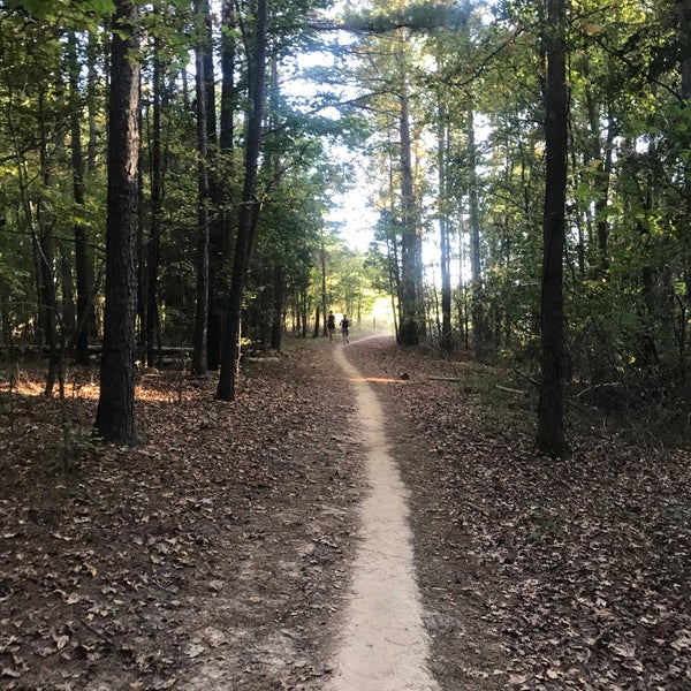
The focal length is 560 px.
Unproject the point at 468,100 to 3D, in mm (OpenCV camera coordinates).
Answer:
(2427, -4844, 10984)

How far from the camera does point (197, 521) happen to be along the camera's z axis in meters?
6.54

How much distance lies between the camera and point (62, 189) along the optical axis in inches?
583

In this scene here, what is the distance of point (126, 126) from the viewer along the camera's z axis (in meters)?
8.06

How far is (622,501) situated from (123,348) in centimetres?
763

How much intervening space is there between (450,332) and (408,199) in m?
6.68

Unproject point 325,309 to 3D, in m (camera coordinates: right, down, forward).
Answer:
(-1.63, -2.94, 44.94)

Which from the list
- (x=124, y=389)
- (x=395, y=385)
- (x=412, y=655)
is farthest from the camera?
(x=395, y=385)

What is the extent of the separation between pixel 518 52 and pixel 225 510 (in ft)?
29.9

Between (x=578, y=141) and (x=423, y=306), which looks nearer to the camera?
(x=578, y=141)

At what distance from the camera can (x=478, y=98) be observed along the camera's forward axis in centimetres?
1154

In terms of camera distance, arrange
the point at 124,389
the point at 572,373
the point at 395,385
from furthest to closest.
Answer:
1. the point at 395,385
2. the point at 572,373
3. the point at 124,389

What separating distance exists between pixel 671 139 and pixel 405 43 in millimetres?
10113

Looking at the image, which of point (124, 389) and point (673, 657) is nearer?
point (673, 657)

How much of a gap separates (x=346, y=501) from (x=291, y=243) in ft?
45.3

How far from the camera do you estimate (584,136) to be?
15.7 metres

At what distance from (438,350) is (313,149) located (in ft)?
44.3

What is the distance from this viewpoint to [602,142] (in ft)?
50.0

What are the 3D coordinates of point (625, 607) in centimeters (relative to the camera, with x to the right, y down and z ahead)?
(272, 254, 538)

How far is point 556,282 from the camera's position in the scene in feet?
31.4

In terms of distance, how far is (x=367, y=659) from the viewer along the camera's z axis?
174 inches

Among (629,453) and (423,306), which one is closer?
(629,453)

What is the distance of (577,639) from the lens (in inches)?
193
